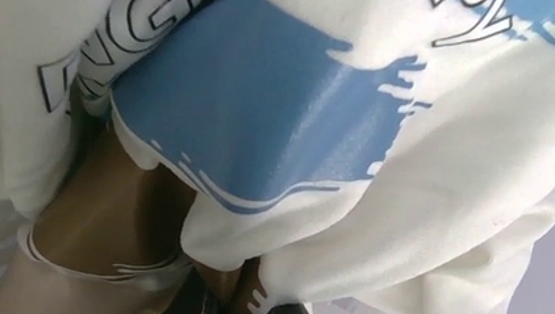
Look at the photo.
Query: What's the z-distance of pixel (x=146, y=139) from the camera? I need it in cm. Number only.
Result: 8.6
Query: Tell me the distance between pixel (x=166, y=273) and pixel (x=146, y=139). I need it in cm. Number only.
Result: 3.4
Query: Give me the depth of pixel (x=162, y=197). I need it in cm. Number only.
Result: 9.6
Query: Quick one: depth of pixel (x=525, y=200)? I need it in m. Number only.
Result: 0.101
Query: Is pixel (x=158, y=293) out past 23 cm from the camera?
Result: No.
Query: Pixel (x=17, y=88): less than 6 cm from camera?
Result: No.
